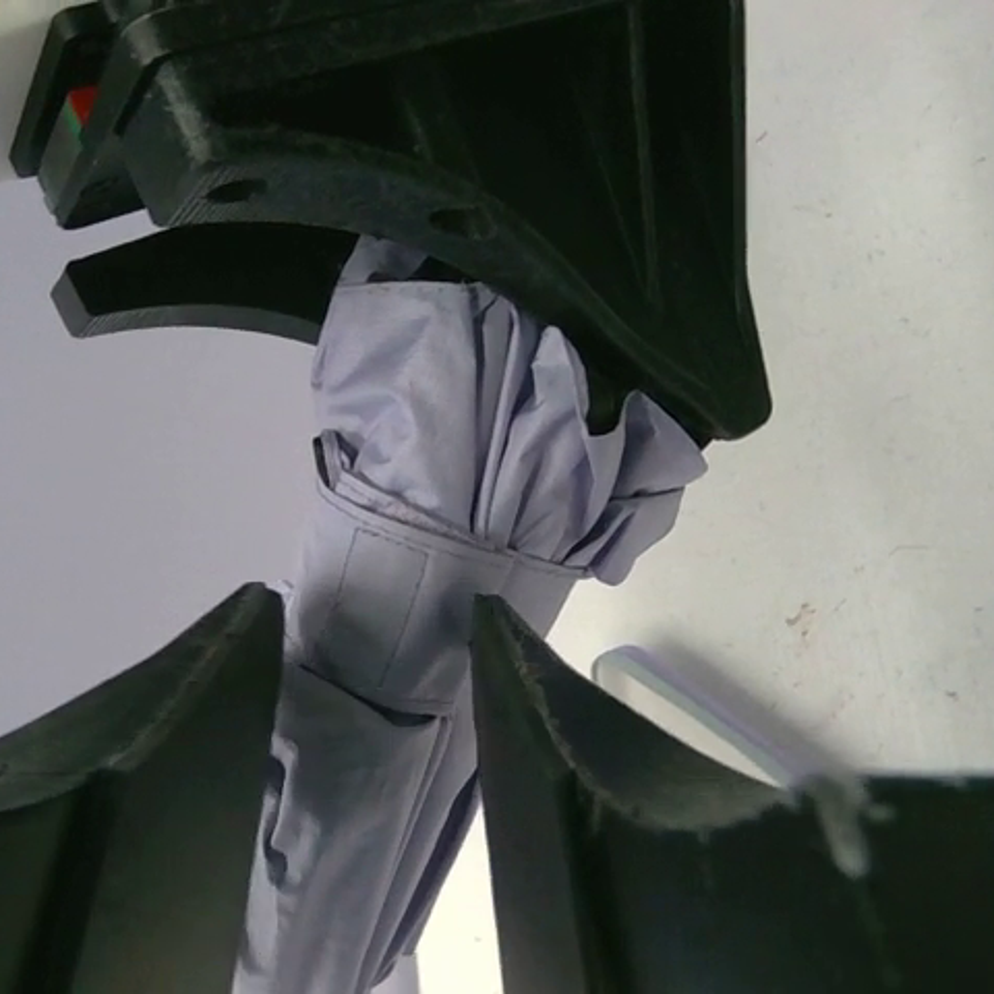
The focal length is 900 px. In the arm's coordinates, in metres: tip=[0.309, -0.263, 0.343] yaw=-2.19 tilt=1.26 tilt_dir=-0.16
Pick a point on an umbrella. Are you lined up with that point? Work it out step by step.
Umbrella: at (483, 498)
Where the gripper would land if lowered vertically: (372, 610)
Error right in the image ≈ 0.014 m
Error up in the image ≈ 0.018 m
Image right, in the arm's axes = (cos(yaw), sin(yaw)) = (cos(-2.19), sin(-2.19)) = (-0.580, -0.814)
Image up, in the arm's axes = (-sin(yaw), cos(yaw)) = (0.814, -0.580)
Move = error right * image right + error up * image up = 0.014 * (-0.580, -0.814) + 0.018 * (0.814, -0.580) = (0.007, -0.022) m
Target = tip + move = (0.309, -0.263) + (0.007, -0.022) = (0.316, -0.285) m
Distance to move = sqrt(0.007^2 + (-0.022)^2) = 0.023 m
Lined up (within 0.02 m)? 0.023 >= 0.02, so no
